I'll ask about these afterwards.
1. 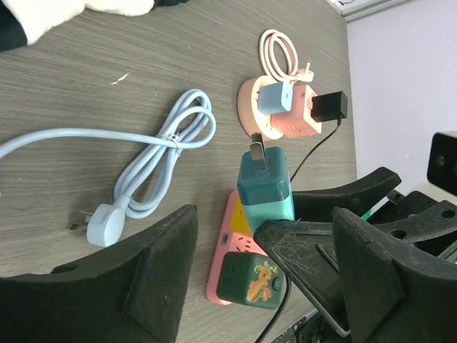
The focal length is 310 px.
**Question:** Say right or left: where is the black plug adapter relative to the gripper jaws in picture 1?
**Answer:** right

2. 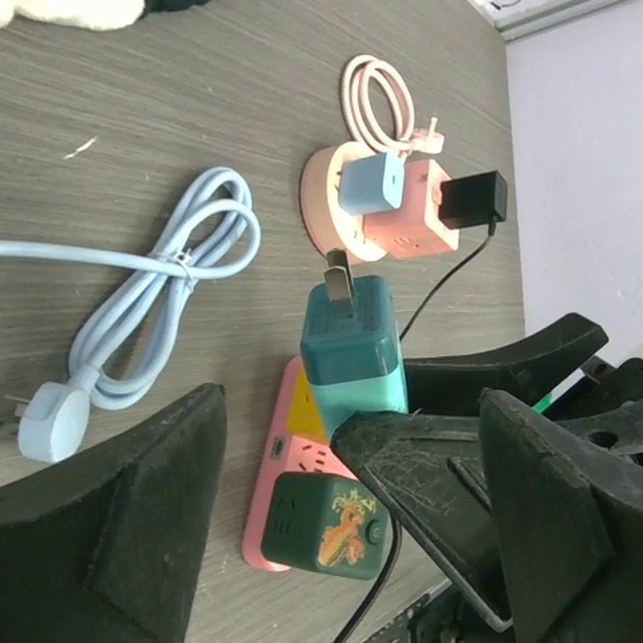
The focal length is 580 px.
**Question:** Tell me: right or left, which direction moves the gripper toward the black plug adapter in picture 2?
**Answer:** right

